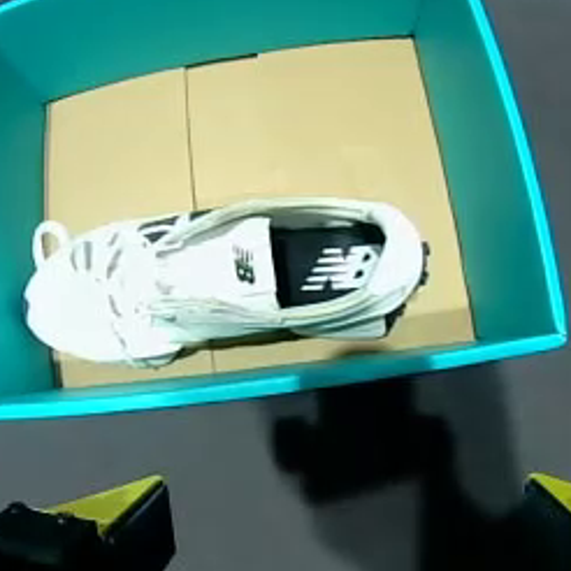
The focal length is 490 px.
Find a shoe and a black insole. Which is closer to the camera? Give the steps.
Shoe: at (138, 291), depth ≈ 28.7 cm
Black insole: at (323, 263), depth ≈ 34.1 cm
Compare the depths: 28.7 < 34.1
Closer: shoe
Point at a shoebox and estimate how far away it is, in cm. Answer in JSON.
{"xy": [293, 63], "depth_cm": 39.7}
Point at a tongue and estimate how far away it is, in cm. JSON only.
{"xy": [230, 263], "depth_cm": 27.5}
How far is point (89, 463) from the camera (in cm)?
36.1
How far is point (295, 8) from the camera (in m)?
0.344
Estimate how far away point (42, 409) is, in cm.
23.0
